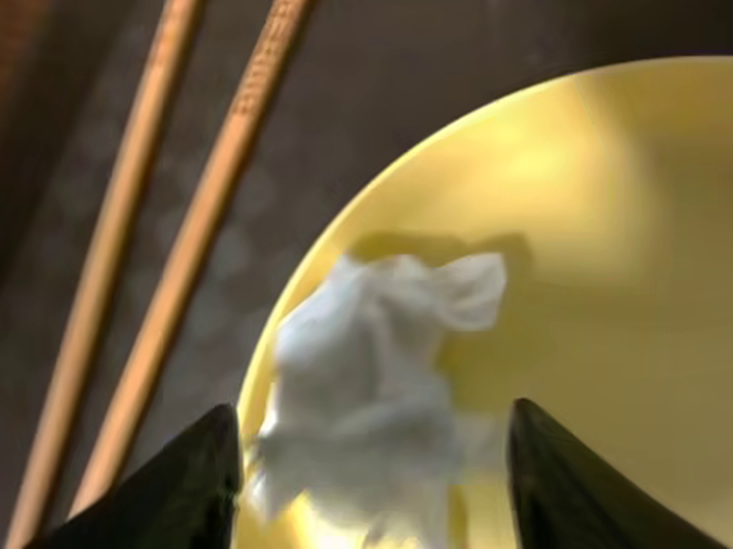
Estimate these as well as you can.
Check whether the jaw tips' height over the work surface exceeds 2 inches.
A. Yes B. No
B.
